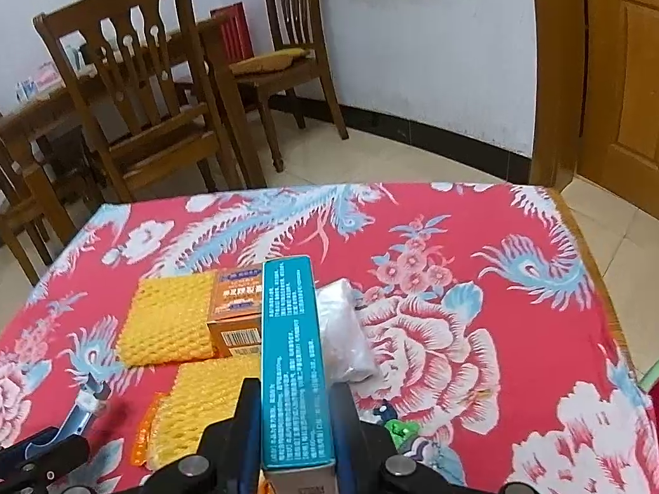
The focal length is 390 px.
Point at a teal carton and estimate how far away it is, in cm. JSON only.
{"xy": [298, 454], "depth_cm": 9.6}
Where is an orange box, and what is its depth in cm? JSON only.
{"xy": [234, 313], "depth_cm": 22.7}
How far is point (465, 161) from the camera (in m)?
1.40
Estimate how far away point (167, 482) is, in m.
0.07
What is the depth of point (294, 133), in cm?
194.2
